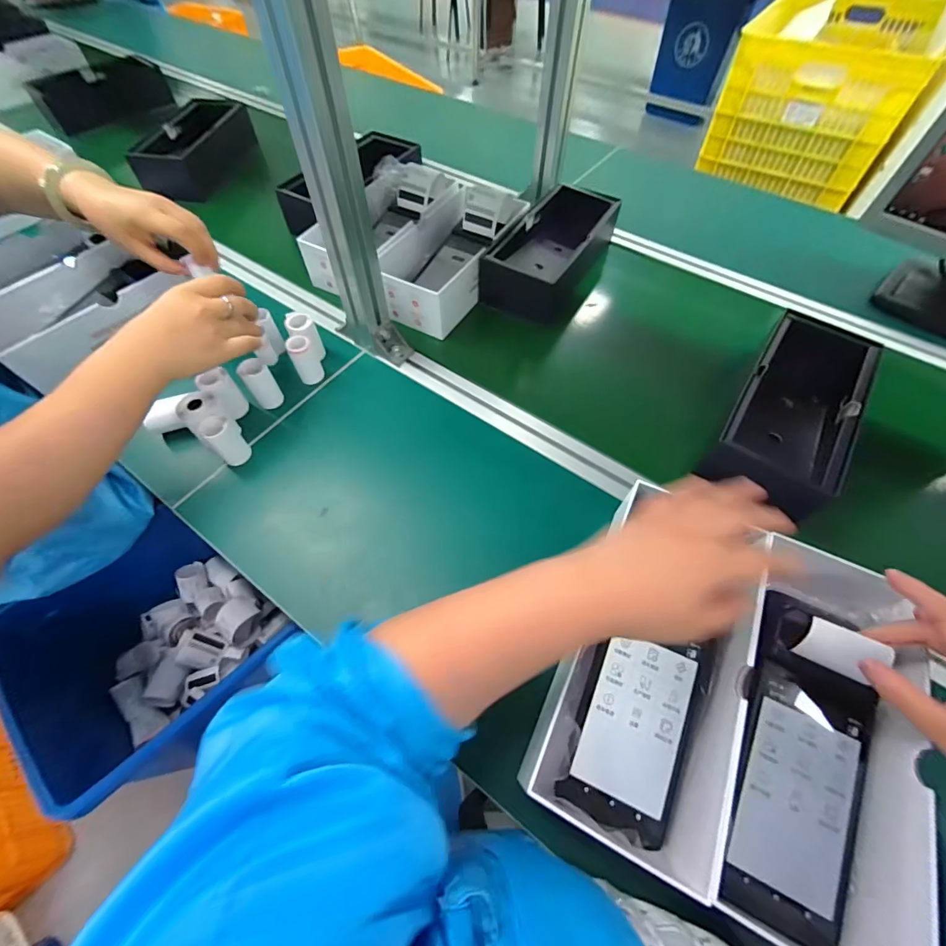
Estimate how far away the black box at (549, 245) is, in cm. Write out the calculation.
Endpoints: (576, 187), (512, 314)
True size ≈ 22.0 cm
Size in the image = √((576 - 512)² + (314 - 187)²) = 142 px
Focal length ≈ 420 px
Distance = focal length · true size / size in the image = 420 · 22.0 / 142 = 65.1 cm
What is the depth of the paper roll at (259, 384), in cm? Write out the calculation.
Endpoints: (245, 359), (277, 408)
True size ≈ 7.0 cm
Size in the image = √((277 - 245)² + (408 - 359)²) = 59 px
Distance = focal length · true size / size in the image = 420 · 7.0 / 59 = 49.8 cm
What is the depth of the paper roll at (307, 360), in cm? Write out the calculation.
Endpoints: (293, 335), (316, 385)
True size ≈ 6.8 cm
Size in the image = √((316 - 293)² + (385 - 335)²) = 55 px
Distance = focal length · true size / size in the image = 420 · 6.8 / 55 = 51.9 cm
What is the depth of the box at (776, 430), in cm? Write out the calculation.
Endpoints: (853, 335), (772, 505)
True size ≈ 21.6 cm
Size in the image = √((853 - 772)² + (505 - 335)²) = 188 px
Distance = focal length · true size / size in the image = 420 · 21.6 / 188 = 48.3 cm
